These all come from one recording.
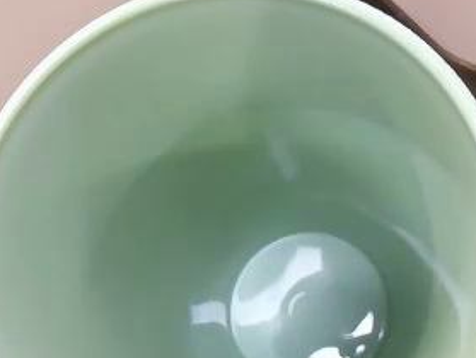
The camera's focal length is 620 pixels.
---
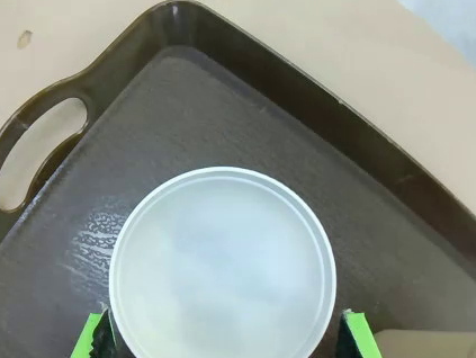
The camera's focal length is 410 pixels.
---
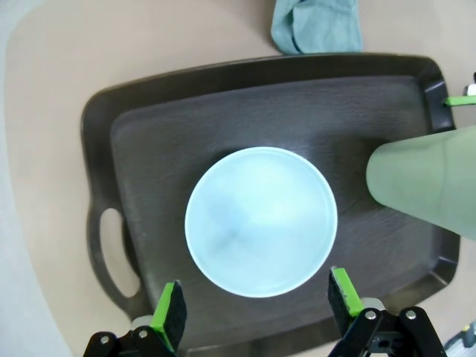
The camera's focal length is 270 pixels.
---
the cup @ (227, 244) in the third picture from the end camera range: 0.166 m
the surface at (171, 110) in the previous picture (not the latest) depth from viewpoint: 0.263 m
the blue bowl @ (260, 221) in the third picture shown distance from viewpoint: 0.240 m
